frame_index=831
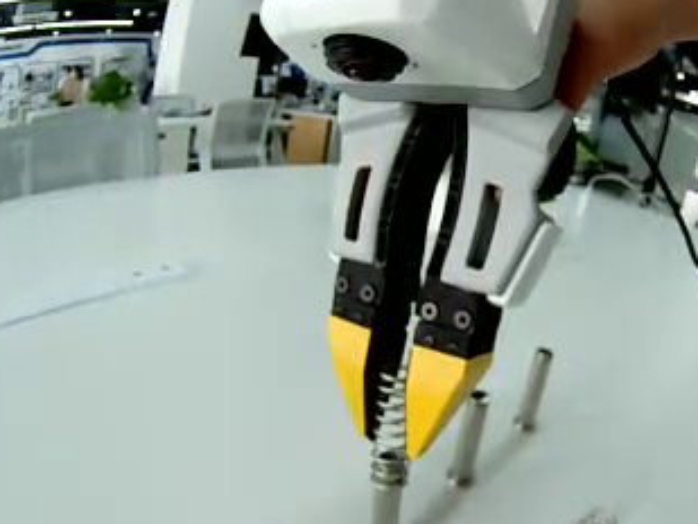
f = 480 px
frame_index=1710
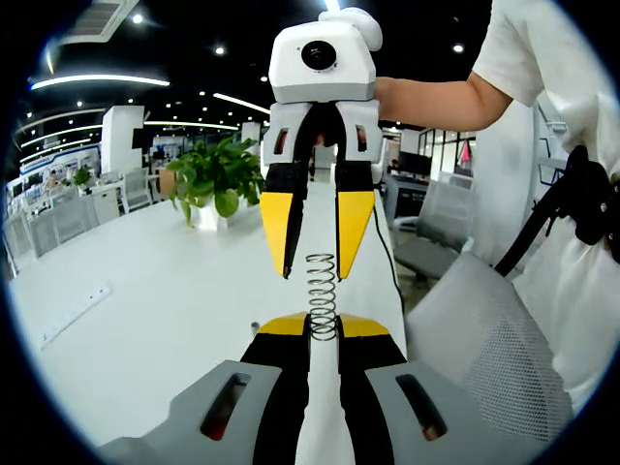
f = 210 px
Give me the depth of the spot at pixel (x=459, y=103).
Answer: 207 mm
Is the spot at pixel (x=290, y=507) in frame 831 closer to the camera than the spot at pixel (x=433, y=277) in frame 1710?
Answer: yes
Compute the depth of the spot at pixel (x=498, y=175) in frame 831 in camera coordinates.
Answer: 133 mm
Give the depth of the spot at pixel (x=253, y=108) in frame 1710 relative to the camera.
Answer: 5437 mm
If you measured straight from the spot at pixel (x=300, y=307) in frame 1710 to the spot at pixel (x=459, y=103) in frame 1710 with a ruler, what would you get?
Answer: 420 mm
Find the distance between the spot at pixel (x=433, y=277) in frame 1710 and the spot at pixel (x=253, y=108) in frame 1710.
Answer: 6514 mm
